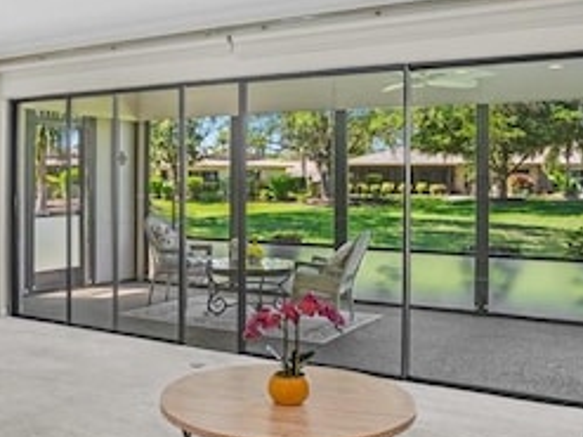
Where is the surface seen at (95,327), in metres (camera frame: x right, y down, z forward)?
(-1.72, 0.94, 6.37)

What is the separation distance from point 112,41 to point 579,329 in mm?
4721

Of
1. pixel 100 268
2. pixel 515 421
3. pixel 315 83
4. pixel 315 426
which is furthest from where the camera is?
pixel 100 268

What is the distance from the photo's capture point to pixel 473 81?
6.47 meters

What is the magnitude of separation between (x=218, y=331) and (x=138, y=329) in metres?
0.72

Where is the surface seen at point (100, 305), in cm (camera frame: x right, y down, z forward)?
(-178, 80, 676)

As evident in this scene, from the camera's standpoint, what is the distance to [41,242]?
6.85 meters

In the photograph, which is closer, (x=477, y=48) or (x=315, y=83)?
(x=477, y=48)

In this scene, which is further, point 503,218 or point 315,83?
point 503,218

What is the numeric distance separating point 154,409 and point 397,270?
352 centimetres

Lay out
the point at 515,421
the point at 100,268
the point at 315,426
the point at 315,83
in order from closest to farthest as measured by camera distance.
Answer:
the point at 315,426 < the point at 515,421 < the point at 315,83 < the point at 100,268

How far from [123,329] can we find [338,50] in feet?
9.73

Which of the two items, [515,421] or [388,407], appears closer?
[388,407]

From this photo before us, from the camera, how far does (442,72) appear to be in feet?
16.7

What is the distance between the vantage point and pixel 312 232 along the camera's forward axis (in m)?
6.33

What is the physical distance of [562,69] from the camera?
6.21 meters

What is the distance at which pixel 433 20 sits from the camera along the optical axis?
4741 mm

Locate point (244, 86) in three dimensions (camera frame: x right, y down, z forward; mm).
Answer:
(-369, -998, 5528)

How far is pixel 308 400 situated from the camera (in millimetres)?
2831

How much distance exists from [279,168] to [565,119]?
9.00 feet

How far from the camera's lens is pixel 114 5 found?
5.00 meters

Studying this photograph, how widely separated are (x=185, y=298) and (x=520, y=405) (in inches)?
99.5

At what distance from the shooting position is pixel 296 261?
622cm
